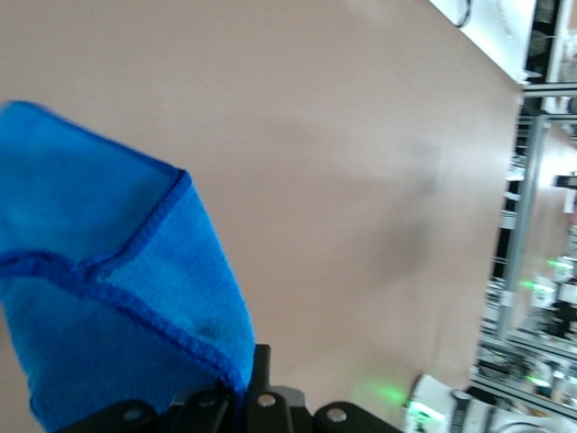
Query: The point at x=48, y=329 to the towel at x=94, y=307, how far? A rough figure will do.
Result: 2cm or so.
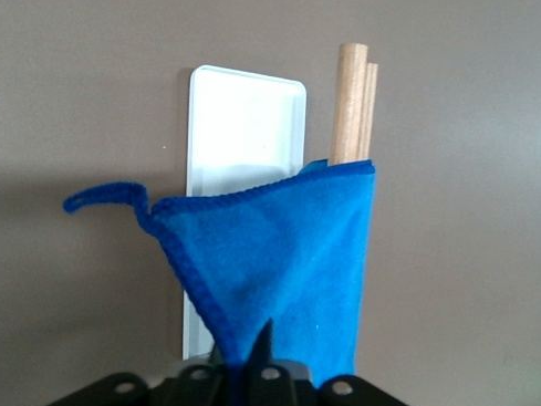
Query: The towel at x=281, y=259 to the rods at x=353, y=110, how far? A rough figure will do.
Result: 11cm or so.
